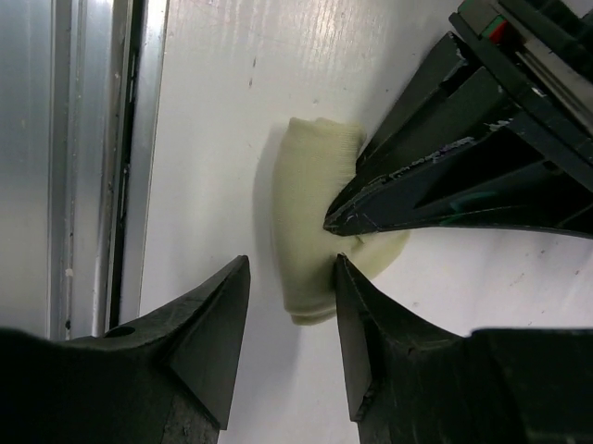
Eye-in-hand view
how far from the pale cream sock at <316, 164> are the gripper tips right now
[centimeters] 4 cm
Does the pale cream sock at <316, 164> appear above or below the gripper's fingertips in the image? above
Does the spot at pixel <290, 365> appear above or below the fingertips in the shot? below
